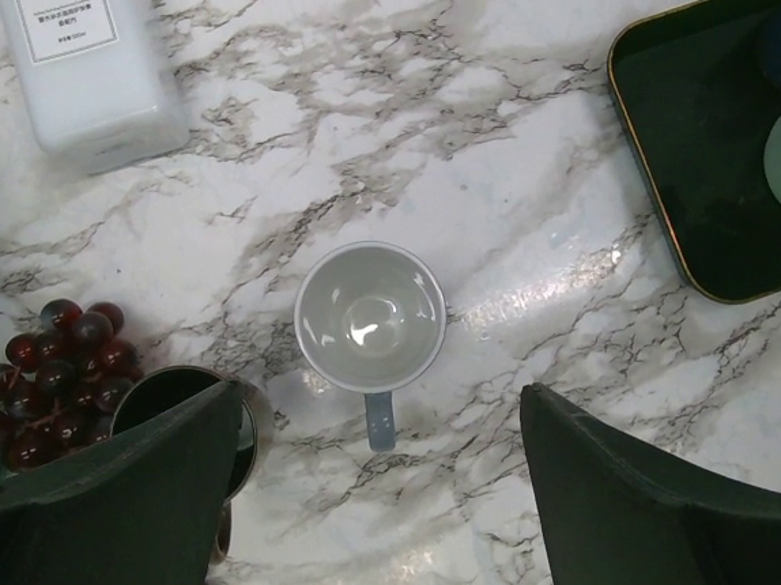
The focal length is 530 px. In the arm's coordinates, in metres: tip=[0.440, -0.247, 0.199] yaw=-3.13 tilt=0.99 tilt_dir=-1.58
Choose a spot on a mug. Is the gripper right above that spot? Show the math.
Mug: pixel (370, 320)
Going straight down, the gripper lands at: (383, 394)
Error right in the picture: about -0.009 m
Error up in the picture: about 0.044 m
Picture right, in the arm's axes = (cos(yaw), sin(yaw)) = (cos(-3.13), sin(-3.13)) = (-1.000, -0.012)
Picture up, in the arm's axes = (-sin(yaw), cos(yaw)) = (0.012, -1.000)
Move = error right * picture right + error up * picture up = -0.009 * (-1.000, -0.012) + 0.044 * (0.012, -1.000) = (0.010, -0.044) m
Goal = tip + move = (0.440, -0.247) + (0.010, -0.044) = (0.450, -0.291) m
Distance to move = sqrt(0.010^2 + (-0.044)^2) = 0.045 m
Lined up (within 0.02 m)? 0.045 >= 0.02, so no
